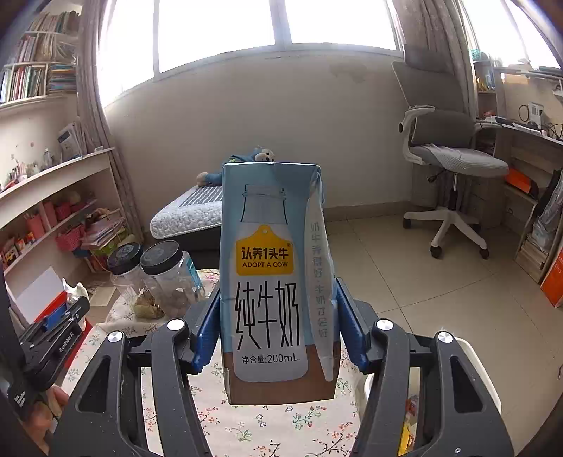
**Question:** What's the distance from my viewpoint to the office chair at [454, 165]? Answer in metres. Number only.
**Answer:** 0.63

**Question:** The spot at pixel [190, 136] and the light blue milk carton at [271, 281]: which is further from the camera?
**Answer:** spot at pixel [190, 136]

**Question:** Under 2 meters from the camera, the spot at pixel [359, 105]?
**Answer:** Yes.

